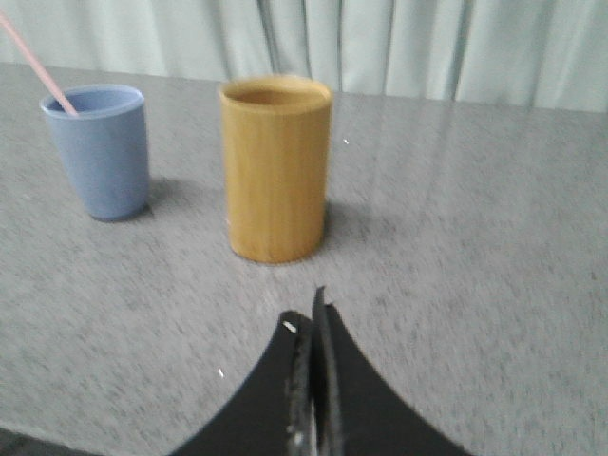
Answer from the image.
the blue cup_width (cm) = 6.9
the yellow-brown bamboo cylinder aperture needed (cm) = 7.4
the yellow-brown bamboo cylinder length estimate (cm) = 14.6
